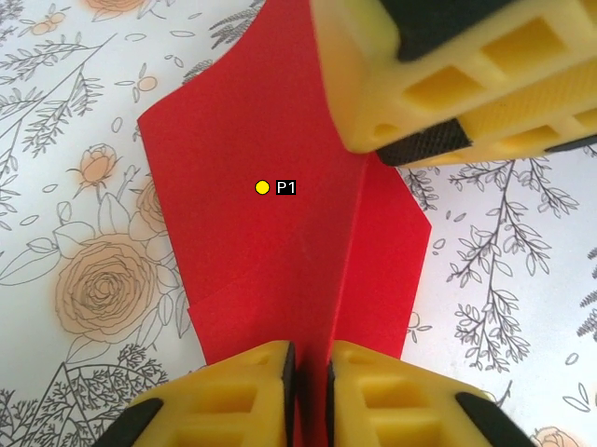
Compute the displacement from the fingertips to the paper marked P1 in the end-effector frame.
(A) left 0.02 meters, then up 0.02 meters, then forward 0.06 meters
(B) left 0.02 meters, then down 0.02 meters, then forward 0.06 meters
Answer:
A
